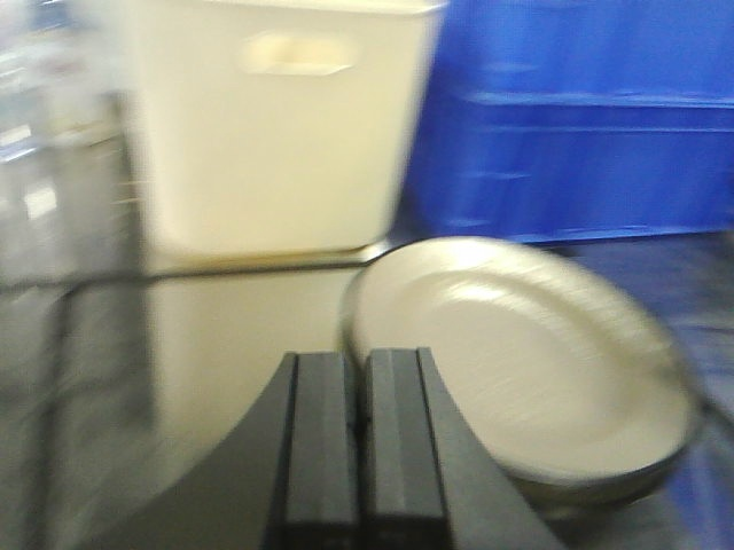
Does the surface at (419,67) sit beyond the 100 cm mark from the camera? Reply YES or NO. NO
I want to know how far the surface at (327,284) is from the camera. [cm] 52.7 cm.
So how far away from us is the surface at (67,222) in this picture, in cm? The surface at (67,222) sits about 56.7 cm away.
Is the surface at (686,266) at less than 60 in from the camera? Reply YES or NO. YES
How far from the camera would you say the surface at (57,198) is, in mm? That's 603 mm.
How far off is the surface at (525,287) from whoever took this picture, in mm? Roughly 442 mm from the viewpoint.
